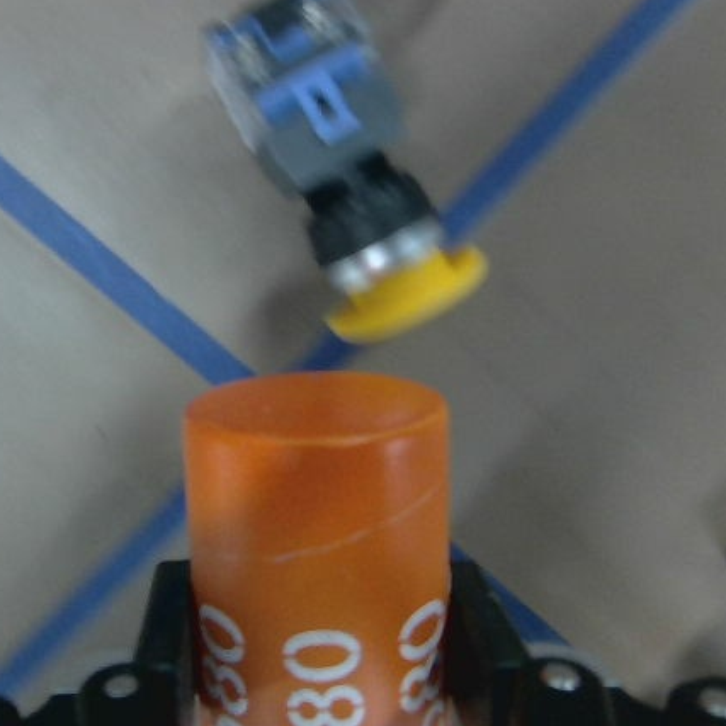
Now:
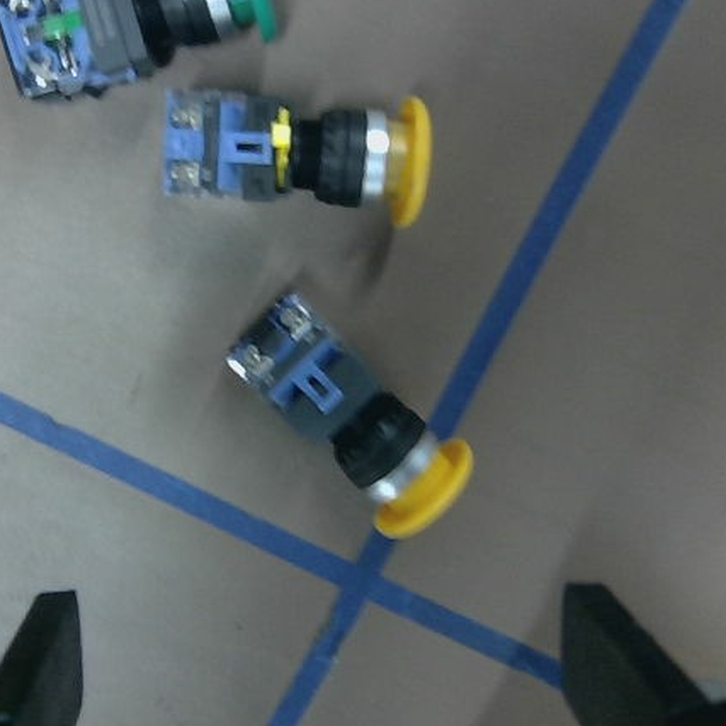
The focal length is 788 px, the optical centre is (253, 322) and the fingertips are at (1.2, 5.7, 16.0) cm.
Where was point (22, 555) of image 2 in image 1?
out of view
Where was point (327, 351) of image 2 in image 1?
[352, 64]
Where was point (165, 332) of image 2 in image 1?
[120, 20]
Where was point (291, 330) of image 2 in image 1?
[313, 17]
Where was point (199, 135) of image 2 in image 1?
out of view
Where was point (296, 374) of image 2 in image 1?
[302, 82]
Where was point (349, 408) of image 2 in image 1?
[351, 153]
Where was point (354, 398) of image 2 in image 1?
[365, 139]
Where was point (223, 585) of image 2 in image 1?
[97, 376]
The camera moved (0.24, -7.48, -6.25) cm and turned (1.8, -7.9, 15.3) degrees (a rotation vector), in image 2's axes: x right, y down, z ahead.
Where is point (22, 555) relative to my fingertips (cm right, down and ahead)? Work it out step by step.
In image 1: out of view, so can't triangulate
Estimated depth ~ 27.7 cm
Right of the camera = (x - centre x) * depth / focal length = (22 - 253) * 27.7 / 788 = -8.1 cm
Down from the camera = (y - centre y) * depth / focal length = (555 - 322) * 27.7 / 788 = 8.2 cm
Offset = (right, down, depth) - fingertips = (-8.1, 8.2, 27.7) - (1.2, 5.7, 16.0) = (-9.3, 2.5, 11.7) cm
Is that point where the fingertips would close? no
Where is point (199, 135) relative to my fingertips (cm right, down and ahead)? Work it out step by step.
In image 1: out of view, so can't triangulate
Estimated depth ~ 22.7 cm
Right of the camera = (x - centre x) * depth / focal length = (199 - 253) * 22.7 / 788 = -1.6 cm
Down from the camera = (y - centre y) * depth / focal length = (135 - 322) * 22.7 / 788 = -5.4 cm
Offset = (right, down, depth) - fingertips = (-1.6, -5.4, 22.7) - (1.2, 5.7, 16.0) = (-2.8, -11.1, 6.7) cm
Is that point where the fingertips would close? no
